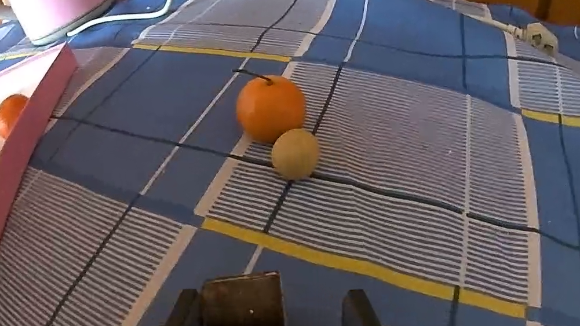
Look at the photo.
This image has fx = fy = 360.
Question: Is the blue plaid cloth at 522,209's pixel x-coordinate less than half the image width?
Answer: No.

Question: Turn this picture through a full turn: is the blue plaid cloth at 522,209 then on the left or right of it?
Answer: Right.

